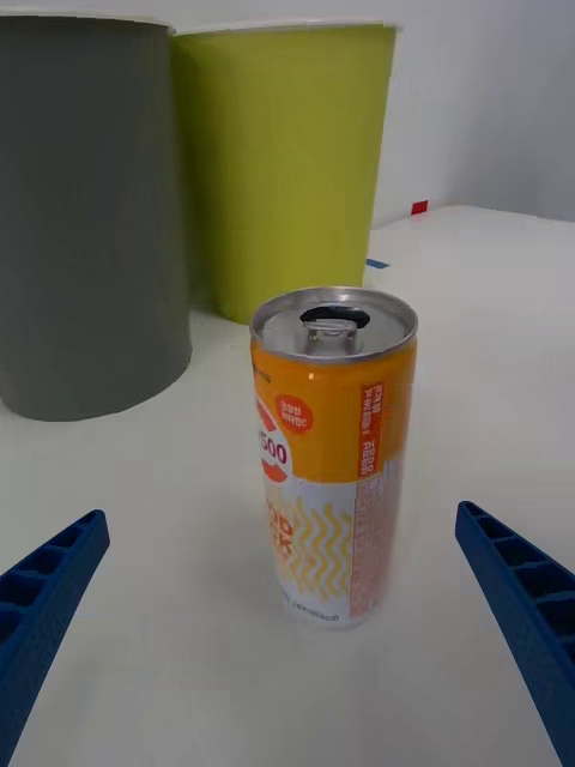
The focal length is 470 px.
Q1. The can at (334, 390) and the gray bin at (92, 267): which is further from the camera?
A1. gray bin

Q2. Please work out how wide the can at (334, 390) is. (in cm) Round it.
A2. 5

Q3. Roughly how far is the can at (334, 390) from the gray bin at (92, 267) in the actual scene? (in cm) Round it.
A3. 21

